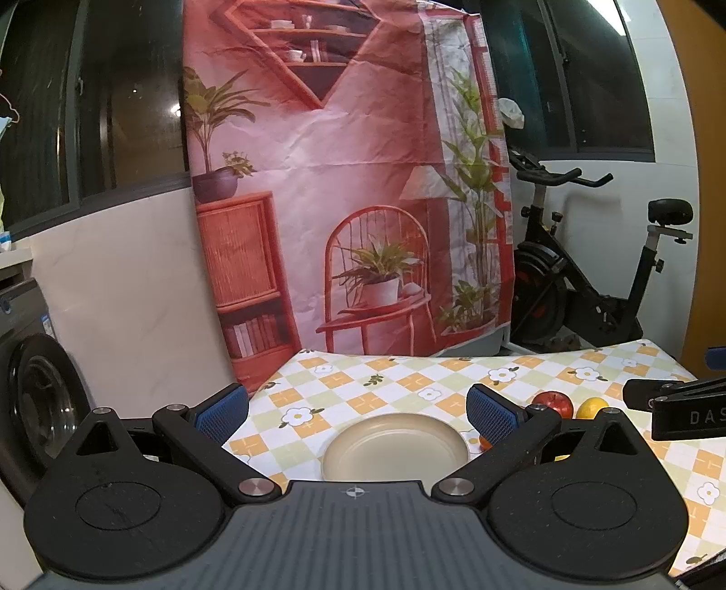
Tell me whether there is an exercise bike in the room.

Yes, there is.

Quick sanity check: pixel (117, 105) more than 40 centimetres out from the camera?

Yep.

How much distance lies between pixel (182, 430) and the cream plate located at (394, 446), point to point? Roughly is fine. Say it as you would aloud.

Forty-three centimetres.

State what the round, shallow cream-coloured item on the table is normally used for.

It is normally used for serving or holding food.

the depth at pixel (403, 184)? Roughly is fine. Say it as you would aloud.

One hundred nine centimetres.

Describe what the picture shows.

A black gripper reaches toward a table with a checked floral cloth, a cream plate and some fruit, in a room with a pink printed backdrop, a front-loading machine and an exercise bike.

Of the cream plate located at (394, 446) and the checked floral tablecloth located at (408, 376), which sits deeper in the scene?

The checked floral tablecloth.

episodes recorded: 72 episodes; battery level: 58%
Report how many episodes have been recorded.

72 episodes

